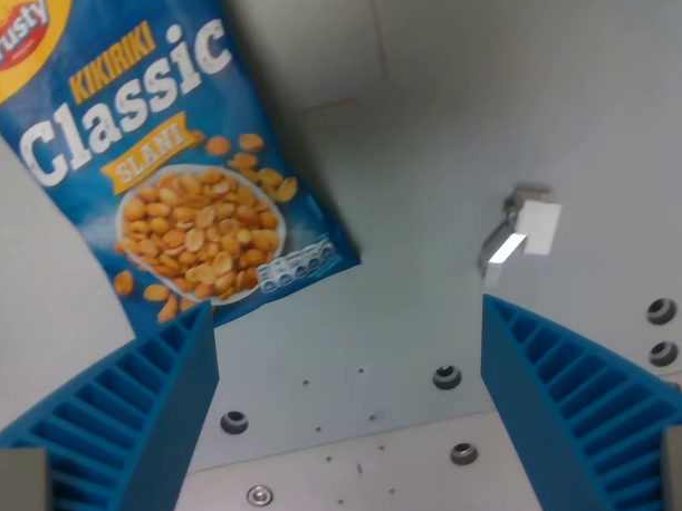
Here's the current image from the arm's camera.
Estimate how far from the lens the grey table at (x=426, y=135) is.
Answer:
37.5 cm
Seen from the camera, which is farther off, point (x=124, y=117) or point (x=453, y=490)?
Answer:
point (x=453, y=490)
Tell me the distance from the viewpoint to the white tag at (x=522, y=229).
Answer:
37.5 cm
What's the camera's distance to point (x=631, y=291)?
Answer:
41.6 cm
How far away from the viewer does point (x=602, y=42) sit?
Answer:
35.8 cm
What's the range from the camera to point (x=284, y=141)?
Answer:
37.6 cm
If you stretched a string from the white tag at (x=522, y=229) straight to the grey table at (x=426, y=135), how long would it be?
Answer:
7.4 cm
